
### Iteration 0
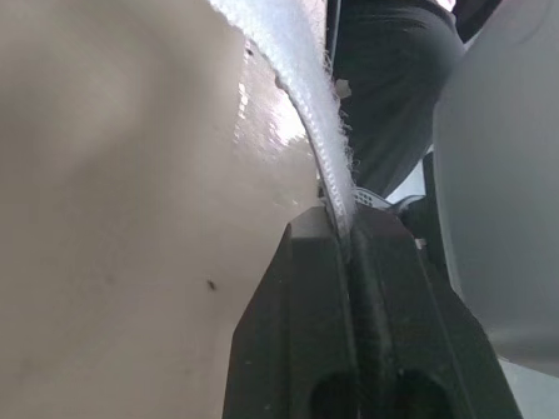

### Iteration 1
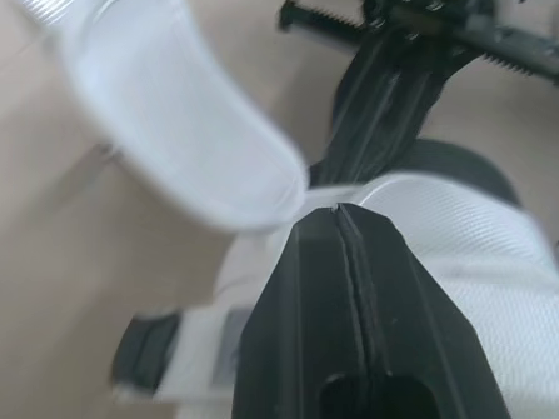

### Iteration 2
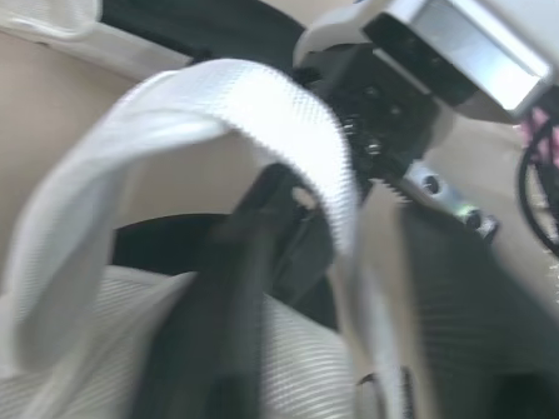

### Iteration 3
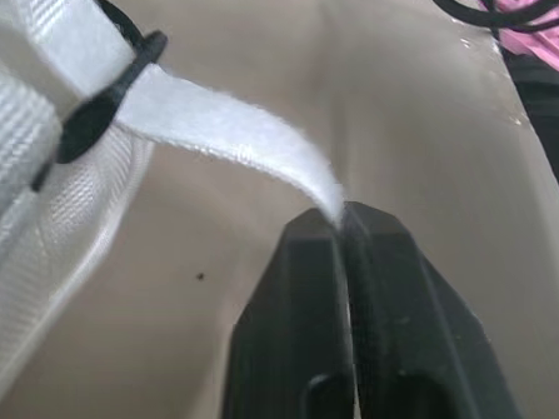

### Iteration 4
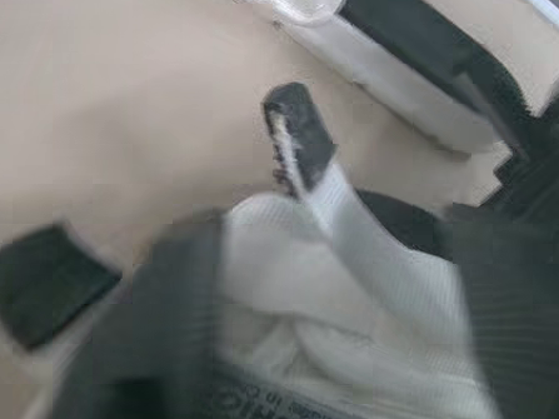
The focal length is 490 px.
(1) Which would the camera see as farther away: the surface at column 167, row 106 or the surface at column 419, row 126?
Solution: The surface at column 419, row 126
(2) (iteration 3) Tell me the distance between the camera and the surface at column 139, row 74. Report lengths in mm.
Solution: About 77 millimetres
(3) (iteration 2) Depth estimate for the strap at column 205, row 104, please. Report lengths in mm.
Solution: About 70 millimetres
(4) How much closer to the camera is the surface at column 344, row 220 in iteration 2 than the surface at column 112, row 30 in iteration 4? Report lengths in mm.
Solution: 78 millimetres
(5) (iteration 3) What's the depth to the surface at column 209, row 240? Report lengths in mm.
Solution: About 124 millimetres
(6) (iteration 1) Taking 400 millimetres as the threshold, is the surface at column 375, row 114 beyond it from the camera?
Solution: No
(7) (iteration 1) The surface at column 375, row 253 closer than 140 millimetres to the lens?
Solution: Yes
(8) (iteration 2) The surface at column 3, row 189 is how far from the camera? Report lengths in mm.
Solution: About 168 millimetres
